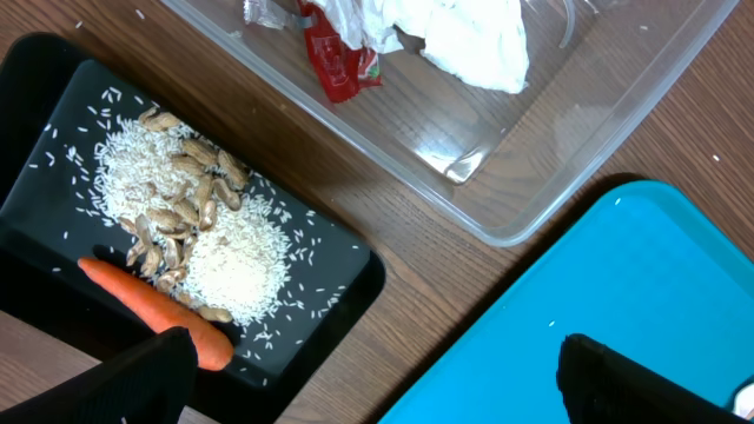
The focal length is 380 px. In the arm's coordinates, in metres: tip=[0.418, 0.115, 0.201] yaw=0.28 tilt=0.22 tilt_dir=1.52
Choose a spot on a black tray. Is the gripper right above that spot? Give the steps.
Black tray: at (55, 81)
Where the gripper would land: (358, 190)
Offset right in the picture ~ -0.204 m
Offset up in the picture ~ 0.077 m
Picture right, in the arm's axes = (cos(yaw), sin(yaw)) = (cos(0.28), sin(0.28)) = (0.961, 0.276)
Picture up, in the arm's axes = (-sin(yaw), cos(yaw)) = (-0.276, 0.961)
Move = offset right * picture right + offset up * picture up = -0.204 * (0.961, 0.276) + 0.077 * (-0.276, 0.961) = (-0.217, 0.018) m
Target = tip + move = (0.418, 0.115) + (-0.217, 0.018) = (0.201, 0.133) m
Length of the move = sqrt((-0.217)**2 + 0.018**2) = 0.218 m
Lined up (within 0.02 m)? 0.218 >= 0.02, so no
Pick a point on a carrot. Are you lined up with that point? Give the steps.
Carrot: at (156, 307)
Where the gripper would land: (358, 190)
Offset right in the picture ~ -0.155 m
Offset up in the picture ~ -0.088 m
Picture right, in the arm's axes = (cos(yaw), sin(yaw)) = (cos(0.28), sin(0.28)) = (0.961, 0.276)
Picture up, in the arm's axes = (-sin(yaw), cos(yaw)) = (-0.276, 0.961)
Move = offset right * picture right + offset up * picture up = -0.155 * (0.961, 0.276) + (-0.088) * (-0.276, 0.961) = (-0.125, -0.127) m
Target = tip + move = (0.418, 0.115) + (-0.125, -0.127) = (0.293, -0.012) m
Length of the move = sqrt((-0.125)**2 + (-0.127)**2) = 0.178 m
Lined up (within 0.02 m)? 0.178 >= 0.02, so no
